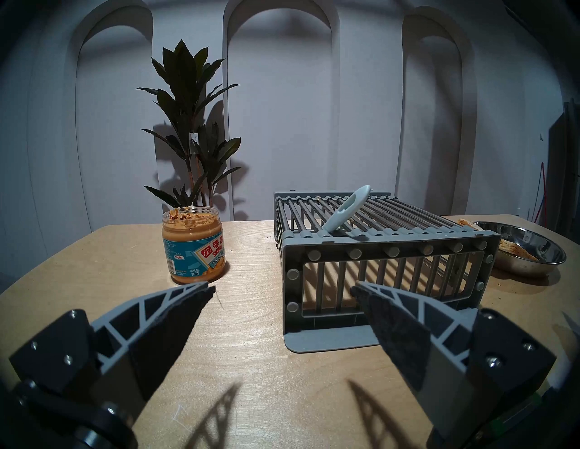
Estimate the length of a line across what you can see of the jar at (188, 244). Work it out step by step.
Physical span ≈ 7.0 cm
Opposite edges: (164, 247), (223, 241)
Span in pixels = √((223 - 164)² + (247 - 241)²) = 59 px
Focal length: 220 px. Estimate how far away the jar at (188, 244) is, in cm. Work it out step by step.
Distance = focal length × physical span / span in pixels = 220 × 7.0 / 59 = 26.1 cm
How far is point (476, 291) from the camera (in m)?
0.207
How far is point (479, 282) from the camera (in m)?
0.204
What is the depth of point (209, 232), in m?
0.265
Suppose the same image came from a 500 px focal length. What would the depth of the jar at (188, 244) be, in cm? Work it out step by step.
Distance = focal length × physical span / span in pixels = 500 × 7.0 / 59 = 59.3 cm
